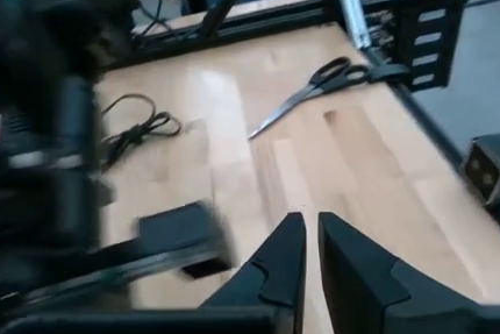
[INFO] sideways alignment to the scissors (cm): 8 to the right
[INFO] jaw tips to the scissors forward along the approach axis (cm): 40
